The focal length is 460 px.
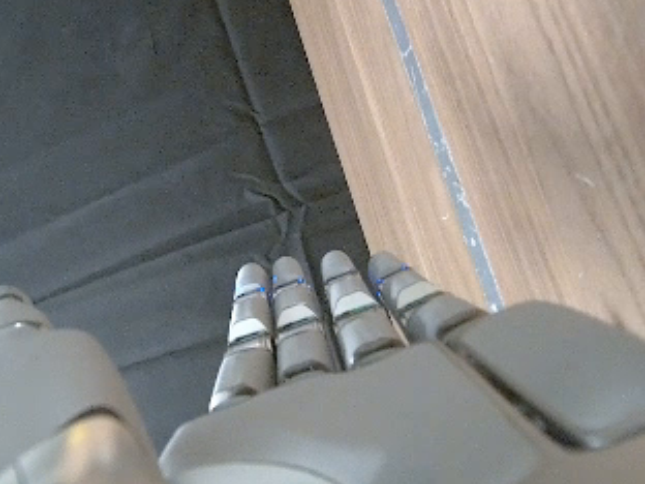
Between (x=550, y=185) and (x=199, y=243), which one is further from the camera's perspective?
(x=199, y=243)

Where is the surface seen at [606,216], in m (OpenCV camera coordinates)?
(0.097, -0.008, 0.186)

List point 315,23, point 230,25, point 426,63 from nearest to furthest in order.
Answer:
point 426,63, point 315,23, point 230,25

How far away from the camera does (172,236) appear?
527 millimetres

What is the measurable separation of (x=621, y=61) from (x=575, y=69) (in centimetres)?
1.9

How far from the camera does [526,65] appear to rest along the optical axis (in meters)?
0.20

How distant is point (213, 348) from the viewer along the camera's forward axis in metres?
0.51

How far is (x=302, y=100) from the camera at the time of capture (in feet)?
1.86

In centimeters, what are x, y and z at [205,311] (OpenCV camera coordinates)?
(-13.9, 7.5, 51.7)

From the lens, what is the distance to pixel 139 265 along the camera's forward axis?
0.52 meters

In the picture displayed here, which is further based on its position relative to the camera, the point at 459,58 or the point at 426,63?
the point at 426,63

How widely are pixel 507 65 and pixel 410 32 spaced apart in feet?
0.30

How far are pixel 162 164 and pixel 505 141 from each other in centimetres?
41.9

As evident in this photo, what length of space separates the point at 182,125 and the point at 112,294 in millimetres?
209

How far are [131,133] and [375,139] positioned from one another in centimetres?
31.5

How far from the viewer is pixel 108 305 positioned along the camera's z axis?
20.00 inches

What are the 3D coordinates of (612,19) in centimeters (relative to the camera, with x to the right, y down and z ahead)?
(8.4, -6.1, 15.9)

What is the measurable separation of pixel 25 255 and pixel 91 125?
0.562ft

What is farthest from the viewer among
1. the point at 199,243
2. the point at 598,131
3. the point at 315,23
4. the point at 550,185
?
the point at 199,243

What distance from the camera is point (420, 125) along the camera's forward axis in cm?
31.5

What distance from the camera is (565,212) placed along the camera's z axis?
0.21m

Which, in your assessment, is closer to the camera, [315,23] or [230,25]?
[315,23]

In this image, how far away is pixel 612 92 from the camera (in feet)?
0.55
